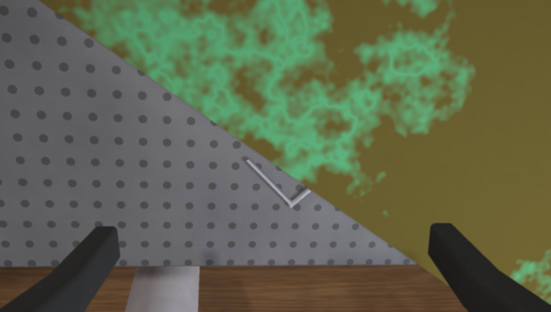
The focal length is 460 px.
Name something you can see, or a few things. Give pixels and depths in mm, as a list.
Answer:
- hex key (275, 186): 263 mm

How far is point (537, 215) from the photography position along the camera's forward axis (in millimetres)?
295

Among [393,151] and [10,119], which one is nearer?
[10,119]

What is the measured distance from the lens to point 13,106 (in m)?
0.23

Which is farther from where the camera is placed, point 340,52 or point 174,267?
point 174,267

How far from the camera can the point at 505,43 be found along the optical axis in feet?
0.83

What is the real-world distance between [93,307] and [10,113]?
3.045ft

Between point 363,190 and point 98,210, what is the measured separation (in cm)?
15.1

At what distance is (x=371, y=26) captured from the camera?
24.0 cm

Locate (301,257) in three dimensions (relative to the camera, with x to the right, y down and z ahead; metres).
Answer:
(0.016, 0.062, 0.284)

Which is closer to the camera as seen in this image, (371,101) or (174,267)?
(371,101)

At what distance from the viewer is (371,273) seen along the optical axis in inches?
43.74

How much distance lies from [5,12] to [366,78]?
18.0 centimetres

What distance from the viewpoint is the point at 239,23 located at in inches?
9.11

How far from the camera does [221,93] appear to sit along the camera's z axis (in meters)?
0.24

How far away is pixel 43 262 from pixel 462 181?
25.0 centimetres

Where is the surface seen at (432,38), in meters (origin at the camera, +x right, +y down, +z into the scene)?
(0.084, -0.063, 0.247)

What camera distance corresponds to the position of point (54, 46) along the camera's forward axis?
22.5 cm
